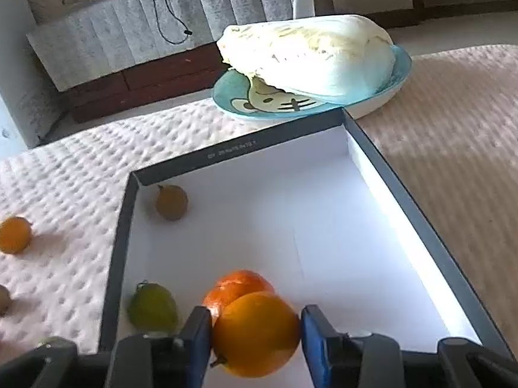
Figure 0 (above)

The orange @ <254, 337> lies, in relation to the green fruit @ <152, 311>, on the right side of it in the image.
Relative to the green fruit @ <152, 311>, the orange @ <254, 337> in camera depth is closer.
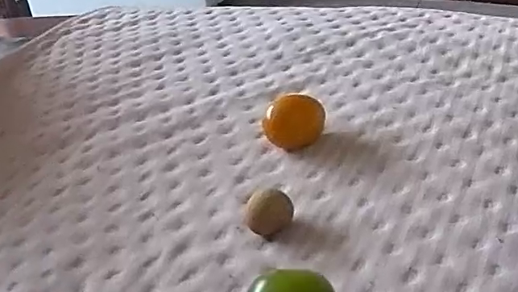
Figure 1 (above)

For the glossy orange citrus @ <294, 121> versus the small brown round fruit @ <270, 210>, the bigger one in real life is the glossy orange citrus.
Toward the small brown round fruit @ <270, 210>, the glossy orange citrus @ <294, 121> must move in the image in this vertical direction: down.
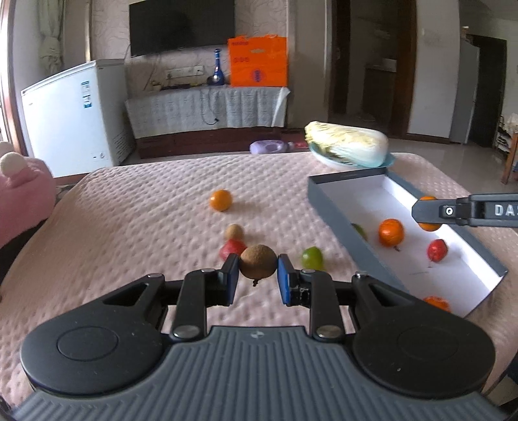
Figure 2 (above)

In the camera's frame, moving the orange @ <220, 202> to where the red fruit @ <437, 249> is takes 29.1 cm to the right, 6.1 cm down and 12.0 cm back.
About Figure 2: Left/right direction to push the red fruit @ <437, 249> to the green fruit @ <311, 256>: left.
